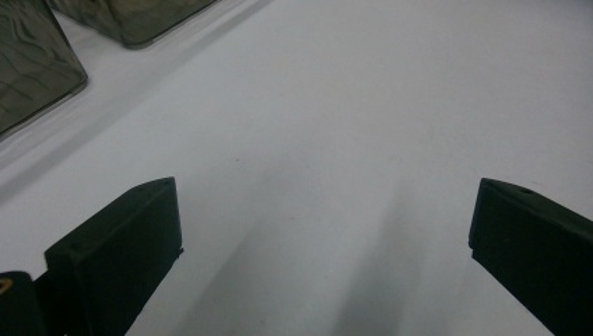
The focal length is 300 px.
depth excess of the point at 242,107 over the point at 348,268	0.047 m
depth excess of the point at 551,125 over the point at 404,189	0.036 m
which nearer the point at 358,79 or the point at 30,241	the point at 30,241
lens-to-point at 325,87 distance	0.181 m
the point at 30,241 → the point at 348,268 length	0.123 m
